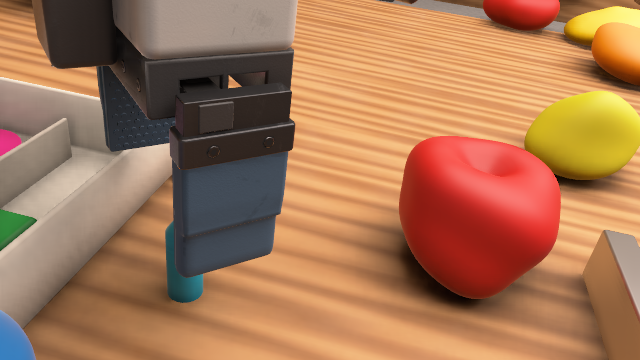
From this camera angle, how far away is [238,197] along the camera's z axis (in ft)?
0.623

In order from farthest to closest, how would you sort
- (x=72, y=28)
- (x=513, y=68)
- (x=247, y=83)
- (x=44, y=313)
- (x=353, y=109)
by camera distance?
1. (x=513, y=68)
2. (x=353, y=109)
3. (x=44, y=313)
4. (x=247, y=83)
5. (x=72, y=28)

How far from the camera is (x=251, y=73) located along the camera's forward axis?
0.645 ft

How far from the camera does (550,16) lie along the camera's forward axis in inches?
32.63

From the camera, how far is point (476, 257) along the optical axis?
0.883ft

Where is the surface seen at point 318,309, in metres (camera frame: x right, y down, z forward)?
(-0.001, 0.067, 0.277)

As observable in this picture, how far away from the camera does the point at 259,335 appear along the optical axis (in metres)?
0.258

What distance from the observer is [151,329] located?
0.253m

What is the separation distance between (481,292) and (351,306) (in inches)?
2.67

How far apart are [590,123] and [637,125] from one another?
0.043 m

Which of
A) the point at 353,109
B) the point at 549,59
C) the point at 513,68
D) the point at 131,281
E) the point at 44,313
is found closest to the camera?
the point at 44,313

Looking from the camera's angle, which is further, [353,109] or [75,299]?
[353,109]

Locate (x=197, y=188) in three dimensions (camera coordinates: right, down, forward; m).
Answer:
(-0.041, 0.003, 0.179)

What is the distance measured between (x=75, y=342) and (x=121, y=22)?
0.488 feet

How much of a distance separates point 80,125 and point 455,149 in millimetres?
250

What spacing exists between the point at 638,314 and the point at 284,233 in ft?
0.622

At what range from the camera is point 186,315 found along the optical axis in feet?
0.863

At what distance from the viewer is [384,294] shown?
0.293 metres

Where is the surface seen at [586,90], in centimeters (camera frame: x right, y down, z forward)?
(31.5, -10.6, 63.6)

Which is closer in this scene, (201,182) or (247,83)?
(201,182)

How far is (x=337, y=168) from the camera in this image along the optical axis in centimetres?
40.5

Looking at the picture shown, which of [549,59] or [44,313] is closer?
[44,313]

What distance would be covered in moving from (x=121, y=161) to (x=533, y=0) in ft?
2.389
